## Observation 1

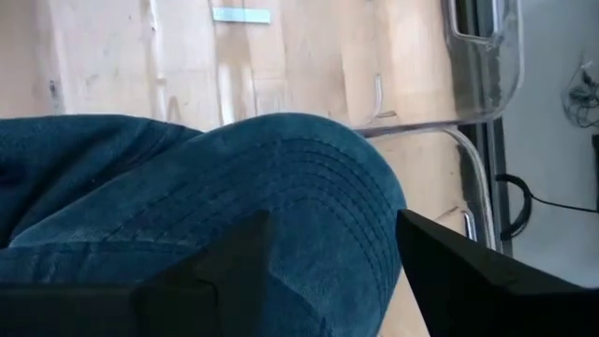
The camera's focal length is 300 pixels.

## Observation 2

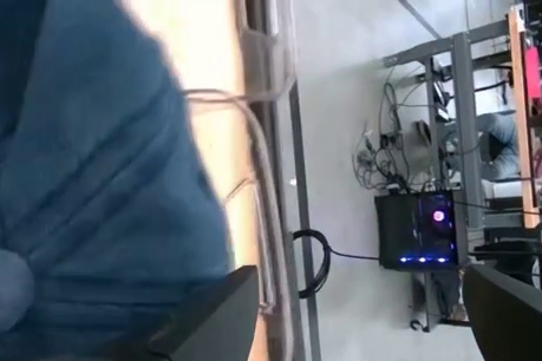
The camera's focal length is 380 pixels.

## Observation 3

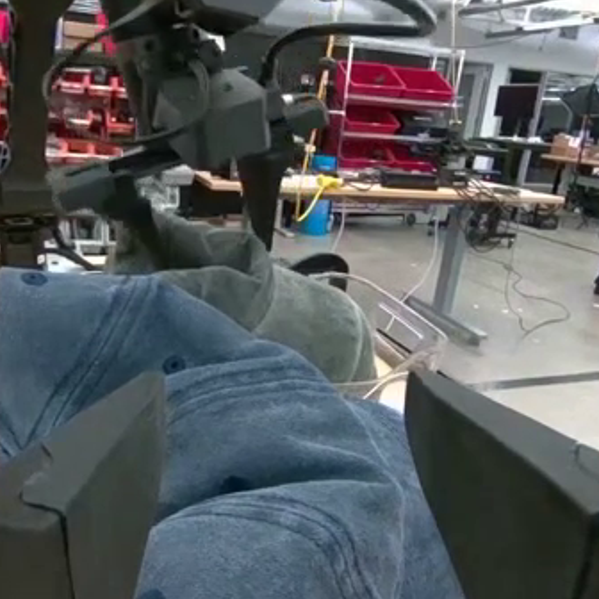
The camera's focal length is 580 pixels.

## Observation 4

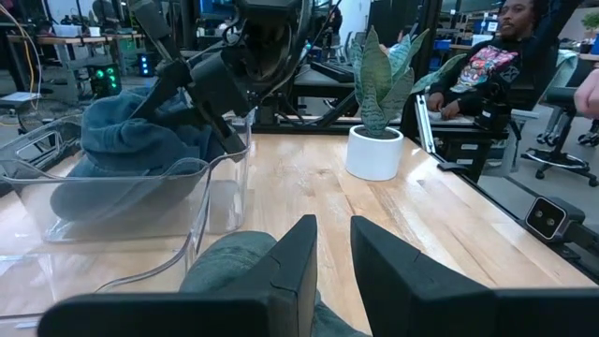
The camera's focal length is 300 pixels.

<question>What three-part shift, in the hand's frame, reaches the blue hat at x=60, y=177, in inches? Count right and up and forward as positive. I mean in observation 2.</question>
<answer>[-3.0, 1.2, -0.2]</answer>
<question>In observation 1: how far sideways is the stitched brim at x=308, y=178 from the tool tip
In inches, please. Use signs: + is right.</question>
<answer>-0.3</answer>
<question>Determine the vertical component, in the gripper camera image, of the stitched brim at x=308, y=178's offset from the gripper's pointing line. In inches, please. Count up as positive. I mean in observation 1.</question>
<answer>0.6</answer>
